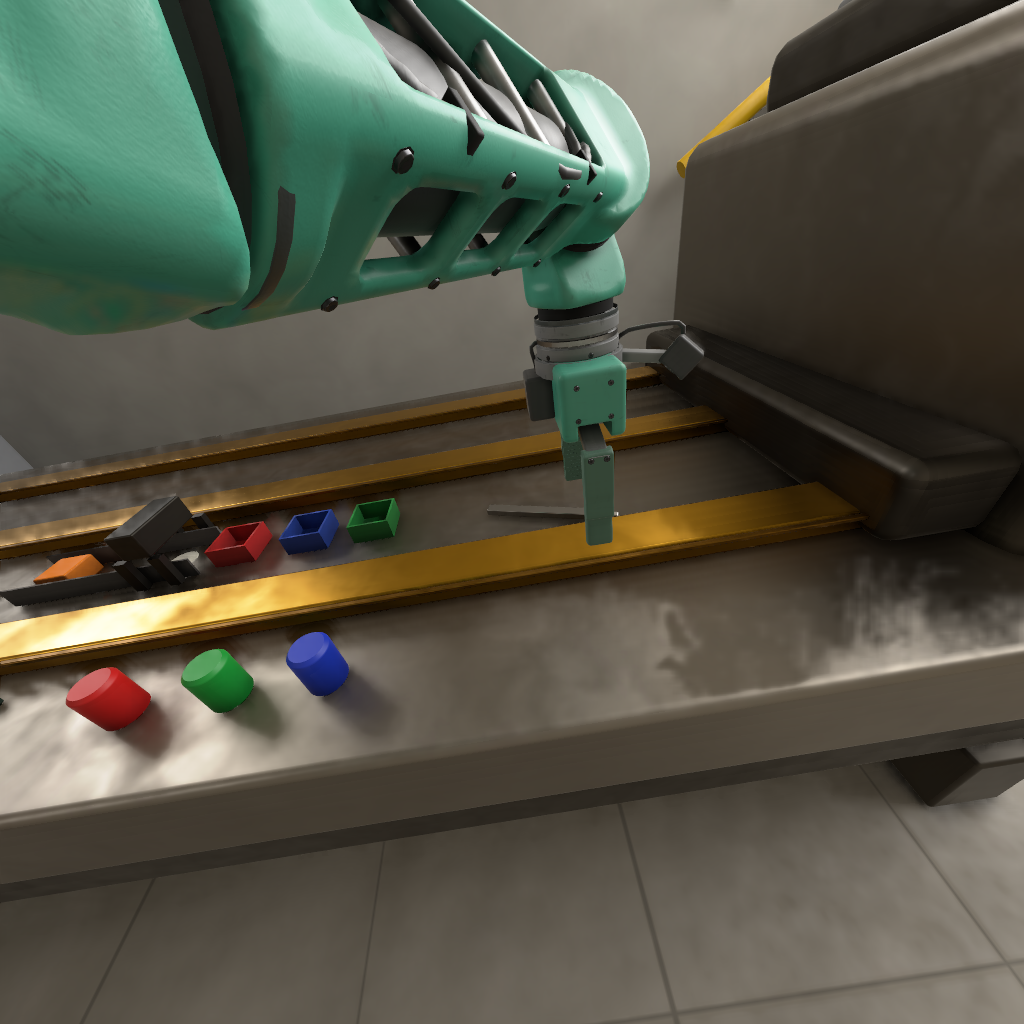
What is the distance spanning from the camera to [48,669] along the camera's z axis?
1.495 ft

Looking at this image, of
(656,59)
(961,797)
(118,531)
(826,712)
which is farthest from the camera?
(656,59)

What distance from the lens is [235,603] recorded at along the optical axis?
18.03 inches

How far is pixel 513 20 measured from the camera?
4.627ft

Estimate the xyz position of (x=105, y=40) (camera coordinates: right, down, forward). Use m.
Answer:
(-0.045, -0.052, 0.042)

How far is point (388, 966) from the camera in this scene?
0.80m

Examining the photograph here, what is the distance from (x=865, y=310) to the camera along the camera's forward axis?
48.3 cm

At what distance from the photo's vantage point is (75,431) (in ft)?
6.91

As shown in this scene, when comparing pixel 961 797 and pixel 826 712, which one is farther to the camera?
pixel 961 797

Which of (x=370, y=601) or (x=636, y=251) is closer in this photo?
(x=370, y=601)

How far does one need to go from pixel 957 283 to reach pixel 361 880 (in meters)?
1.47

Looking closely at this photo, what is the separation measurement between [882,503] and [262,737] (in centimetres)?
64.7

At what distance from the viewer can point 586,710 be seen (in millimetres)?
323

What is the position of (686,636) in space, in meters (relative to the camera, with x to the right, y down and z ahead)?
(0.165, 0.118, 0.364)

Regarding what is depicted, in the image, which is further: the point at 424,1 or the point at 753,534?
the point at 753,534

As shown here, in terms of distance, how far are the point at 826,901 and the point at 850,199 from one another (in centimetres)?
123.5

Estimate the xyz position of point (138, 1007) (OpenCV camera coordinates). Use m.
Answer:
(-0.782, 1.038, 0.805)

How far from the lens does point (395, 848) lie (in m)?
0.96

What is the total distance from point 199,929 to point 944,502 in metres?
1.59

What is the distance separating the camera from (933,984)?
2.238 feet

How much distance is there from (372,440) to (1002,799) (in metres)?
1.64

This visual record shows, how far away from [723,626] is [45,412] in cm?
321.9

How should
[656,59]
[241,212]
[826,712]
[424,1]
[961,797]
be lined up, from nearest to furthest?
1. [241,212]
2. [424,1]
3. [826,712]
4. [961,797]
5. [656,59]
